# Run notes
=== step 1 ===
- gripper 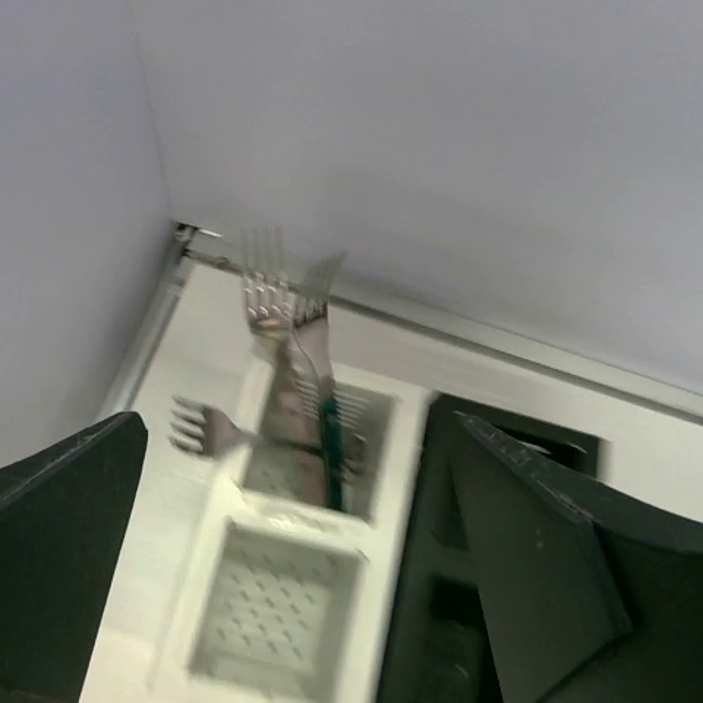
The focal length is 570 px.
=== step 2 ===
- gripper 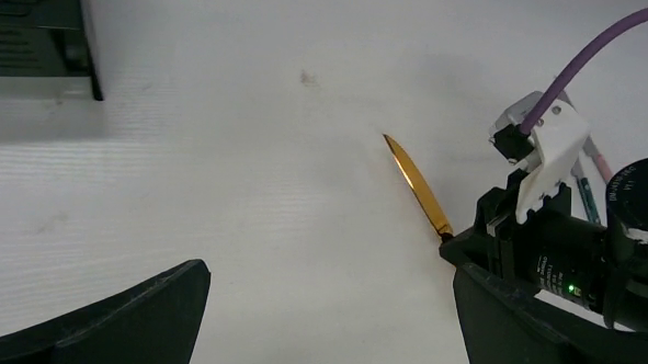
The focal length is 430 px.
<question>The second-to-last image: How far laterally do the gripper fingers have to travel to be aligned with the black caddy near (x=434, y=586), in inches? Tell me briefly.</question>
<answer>Close to 3 in to the right.</answer>
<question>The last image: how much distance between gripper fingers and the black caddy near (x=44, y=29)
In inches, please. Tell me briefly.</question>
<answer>7 in from the fingertips.</answer>
